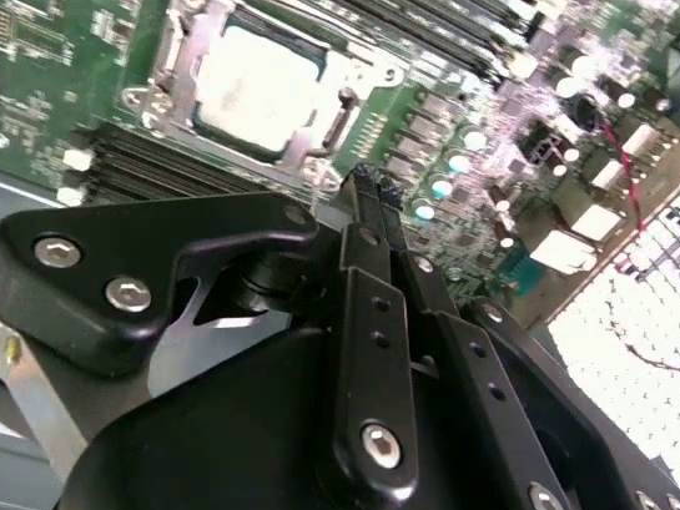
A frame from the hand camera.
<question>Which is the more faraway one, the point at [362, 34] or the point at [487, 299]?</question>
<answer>My answer is the point at [362, 34].</answer>
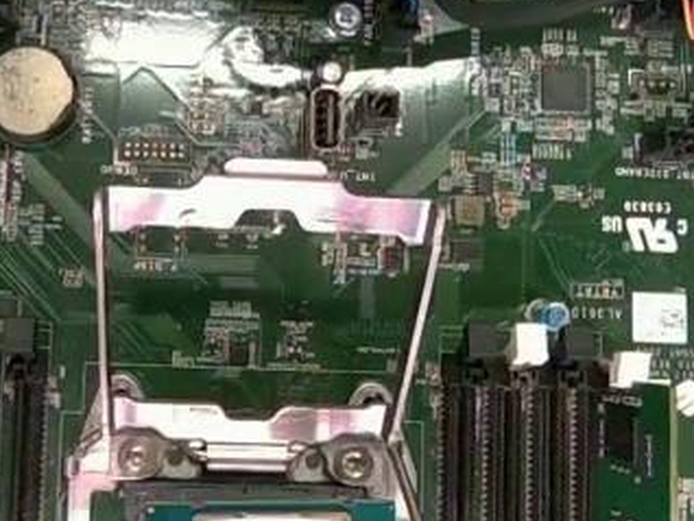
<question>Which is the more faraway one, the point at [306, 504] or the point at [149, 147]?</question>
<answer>My answer is the point at [149, 147].</answer>
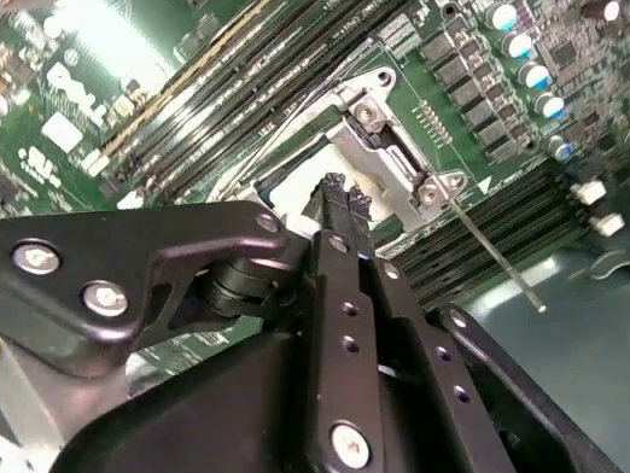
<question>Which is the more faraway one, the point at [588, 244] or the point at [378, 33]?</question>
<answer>My answer is the point at [588, 244].</answer>
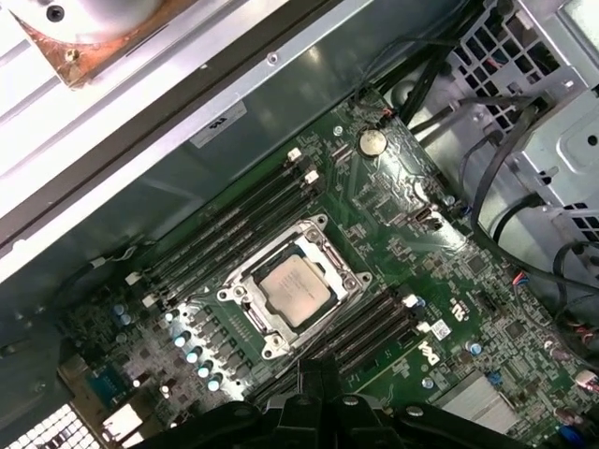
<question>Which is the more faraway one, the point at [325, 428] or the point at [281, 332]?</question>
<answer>My answer is the point at [281, 332].</answer>
